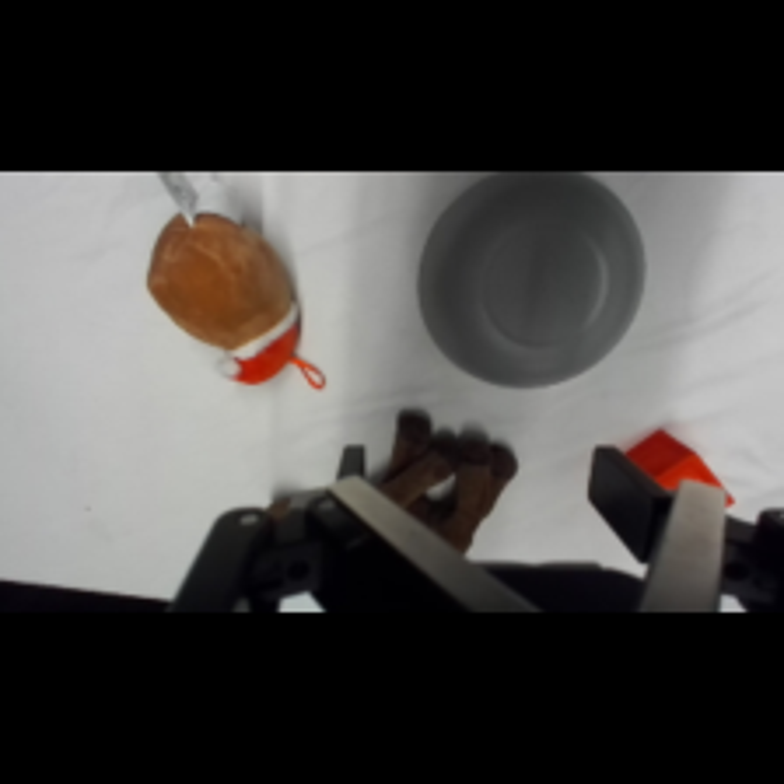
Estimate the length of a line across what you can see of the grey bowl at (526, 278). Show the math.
Real span ≈ 16.0 cm
Edges: (421, 280), (642, 280)
Span in the image = 642 - 421 = 221 px
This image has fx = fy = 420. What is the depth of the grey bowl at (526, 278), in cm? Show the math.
Depth = focal length × real span / span in the image = 420 × 16.0 / 221 = 30.4 cm
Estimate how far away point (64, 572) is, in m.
0.47
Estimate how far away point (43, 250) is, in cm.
37.0
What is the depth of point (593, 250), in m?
0.29
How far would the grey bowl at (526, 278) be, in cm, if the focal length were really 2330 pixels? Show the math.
Depth = focal length × real span / span in the image = 2330 × 16.0 / 221 = 168.7 cm
